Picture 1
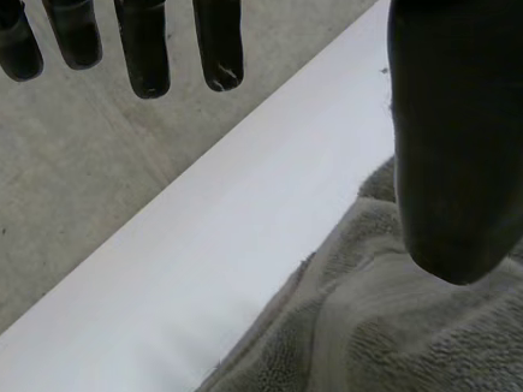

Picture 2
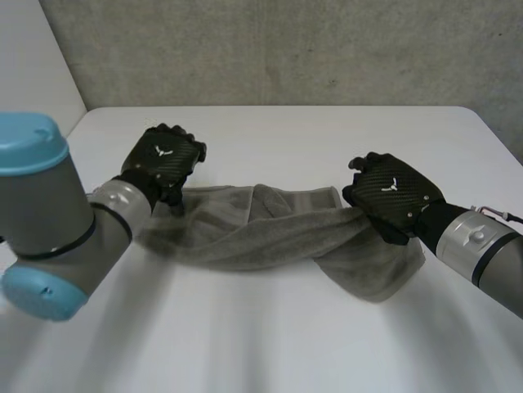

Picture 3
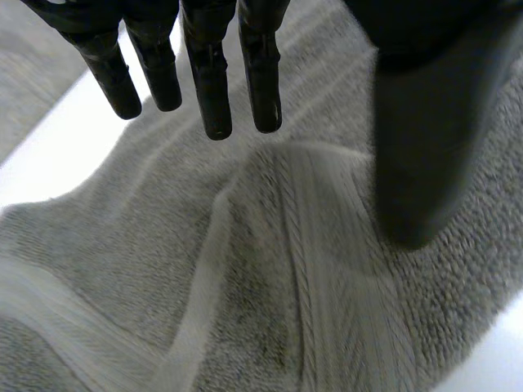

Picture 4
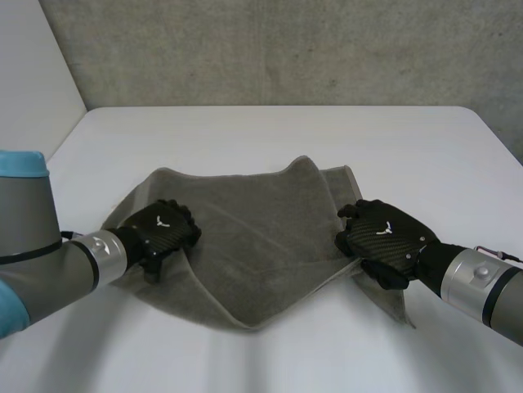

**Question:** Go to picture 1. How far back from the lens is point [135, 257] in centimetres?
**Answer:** 55.6

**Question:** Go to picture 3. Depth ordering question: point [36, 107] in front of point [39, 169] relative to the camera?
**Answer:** Nope.

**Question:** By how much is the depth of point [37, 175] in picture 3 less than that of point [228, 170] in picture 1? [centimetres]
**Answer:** 17.5

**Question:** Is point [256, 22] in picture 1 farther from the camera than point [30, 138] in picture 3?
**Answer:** Yep.

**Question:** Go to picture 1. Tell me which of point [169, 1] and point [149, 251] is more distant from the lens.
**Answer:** point [169, 1]

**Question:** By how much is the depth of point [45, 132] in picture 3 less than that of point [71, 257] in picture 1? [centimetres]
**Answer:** 9.4

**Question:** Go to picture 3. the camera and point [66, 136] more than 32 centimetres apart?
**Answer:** Yep.

